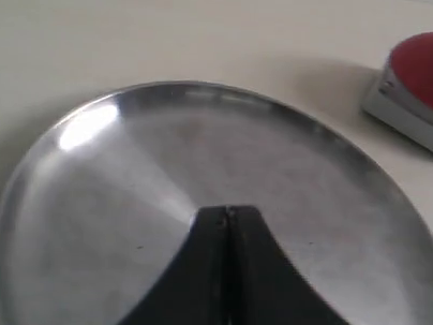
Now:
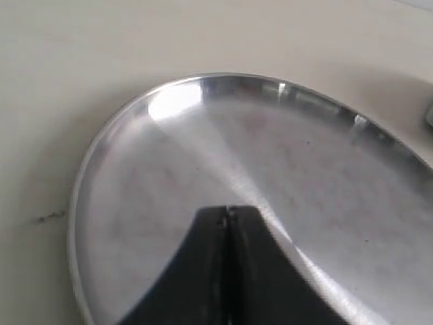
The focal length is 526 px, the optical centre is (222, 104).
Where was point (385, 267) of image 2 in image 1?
[330, 267]
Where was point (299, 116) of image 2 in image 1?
[236, 119]
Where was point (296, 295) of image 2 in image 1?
on the gripper
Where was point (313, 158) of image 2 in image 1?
[253, 161]
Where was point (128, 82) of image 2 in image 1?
[52, 101]
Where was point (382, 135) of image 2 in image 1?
[319, 129]
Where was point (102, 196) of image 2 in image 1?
[26, 230]
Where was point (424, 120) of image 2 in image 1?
[362, 108]
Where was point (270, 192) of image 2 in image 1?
[209, 203]
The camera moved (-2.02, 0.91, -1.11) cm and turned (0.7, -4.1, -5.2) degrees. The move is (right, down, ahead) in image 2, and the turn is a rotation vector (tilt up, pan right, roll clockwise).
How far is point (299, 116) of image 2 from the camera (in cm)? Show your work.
Same point in image 1: (236, 119)
Lens distortion: small
With the camera's turn undone = (236, 119) rotated by (-0.7, 4.1, 5.2) degrees = (272, 128)
Parallax in x = 272 - 299 = -27 px
Pixels from centre = 272 - 222 = 50 px
Depth = (focal length · move right - pixels from centre · move ahead) / parallax = (526 · (-2.02) - 50 · (-1.11)) / (-27) = (-1062.52 - (-55.5)) / (-27) = -1007.02 / (-27) = 37.3 cm
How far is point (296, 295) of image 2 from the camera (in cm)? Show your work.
Same point in image 1: it moves with the camera, so can't triangulate
Depth ≈ 8.0 cm
